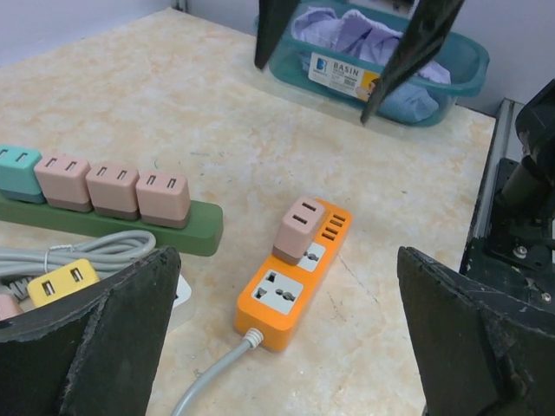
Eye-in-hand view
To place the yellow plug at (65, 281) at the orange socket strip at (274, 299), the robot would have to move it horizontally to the right in the image.
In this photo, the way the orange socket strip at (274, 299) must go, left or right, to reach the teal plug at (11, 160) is left.
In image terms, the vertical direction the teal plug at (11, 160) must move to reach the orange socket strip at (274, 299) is down.
